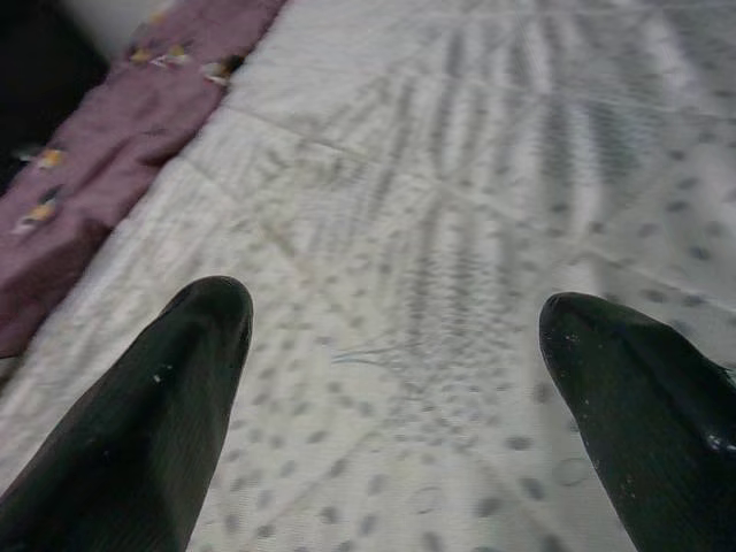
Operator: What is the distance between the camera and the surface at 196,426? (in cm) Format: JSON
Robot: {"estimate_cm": 7.2}
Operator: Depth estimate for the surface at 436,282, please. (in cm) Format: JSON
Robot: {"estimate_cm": 23.8}
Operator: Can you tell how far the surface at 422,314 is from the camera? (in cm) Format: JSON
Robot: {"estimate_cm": 22.8}
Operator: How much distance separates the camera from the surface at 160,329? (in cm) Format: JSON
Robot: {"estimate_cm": 7.5}
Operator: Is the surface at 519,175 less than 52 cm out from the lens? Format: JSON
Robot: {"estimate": true}
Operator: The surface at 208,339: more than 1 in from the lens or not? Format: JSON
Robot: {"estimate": true}
